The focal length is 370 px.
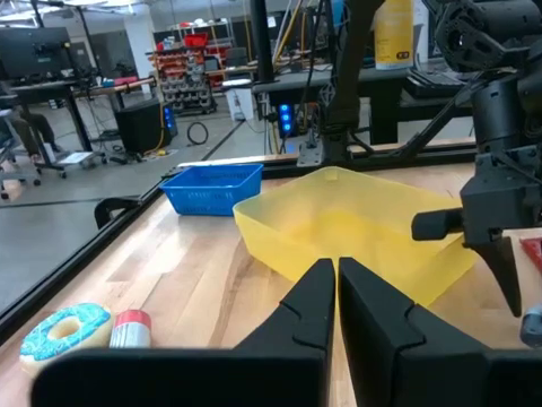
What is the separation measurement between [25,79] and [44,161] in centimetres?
77.0

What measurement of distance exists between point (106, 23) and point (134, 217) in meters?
4.549

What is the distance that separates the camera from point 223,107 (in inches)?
204.61

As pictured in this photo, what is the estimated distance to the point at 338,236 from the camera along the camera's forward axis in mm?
503

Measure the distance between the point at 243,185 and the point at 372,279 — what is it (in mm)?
524

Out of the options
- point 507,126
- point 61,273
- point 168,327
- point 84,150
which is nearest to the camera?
point 507,126

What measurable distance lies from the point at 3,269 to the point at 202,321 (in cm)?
247.6

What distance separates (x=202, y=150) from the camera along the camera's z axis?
3810 mm

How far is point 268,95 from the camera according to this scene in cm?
114.9

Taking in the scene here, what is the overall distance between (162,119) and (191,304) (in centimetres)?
397.2

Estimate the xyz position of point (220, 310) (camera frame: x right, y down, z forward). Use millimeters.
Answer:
(-53, 115, 398)

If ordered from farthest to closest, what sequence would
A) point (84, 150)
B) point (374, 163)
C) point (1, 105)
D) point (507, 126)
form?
point (84, 150)
point (1, 105)
point (374, 163)
point (507, 126)

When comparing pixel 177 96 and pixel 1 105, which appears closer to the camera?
pixel 1 105

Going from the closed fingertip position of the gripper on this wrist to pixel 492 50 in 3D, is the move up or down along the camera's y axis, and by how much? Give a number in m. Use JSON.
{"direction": "up", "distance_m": 0.140}

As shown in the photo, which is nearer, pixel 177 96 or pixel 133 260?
pixel 133 260

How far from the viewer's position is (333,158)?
0.732m

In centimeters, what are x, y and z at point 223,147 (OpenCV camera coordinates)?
(-46.9, -55.9, 371.8)

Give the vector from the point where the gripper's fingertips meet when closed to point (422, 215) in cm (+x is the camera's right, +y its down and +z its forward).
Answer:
(12.9, -0.8, 23.8)

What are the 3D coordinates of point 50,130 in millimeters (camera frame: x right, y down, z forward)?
(-2263, -752, 3960)

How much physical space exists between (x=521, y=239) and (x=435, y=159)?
309 mm

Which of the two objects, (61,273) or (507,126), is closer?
(507,126)

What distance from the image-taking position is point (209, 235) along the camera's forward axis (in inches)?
22.22

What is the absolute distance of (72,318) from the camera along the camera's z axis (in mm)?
385

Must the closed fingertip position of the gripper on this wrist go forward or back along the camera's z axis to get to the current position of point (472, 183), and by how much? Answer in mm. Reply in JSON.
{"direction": "forward", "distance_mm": 165}

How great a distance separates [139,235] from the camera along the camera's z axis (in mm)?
600

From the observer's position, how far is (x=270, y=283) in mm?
429

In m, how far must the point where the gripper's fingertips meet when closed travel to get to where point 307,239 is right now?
0.406
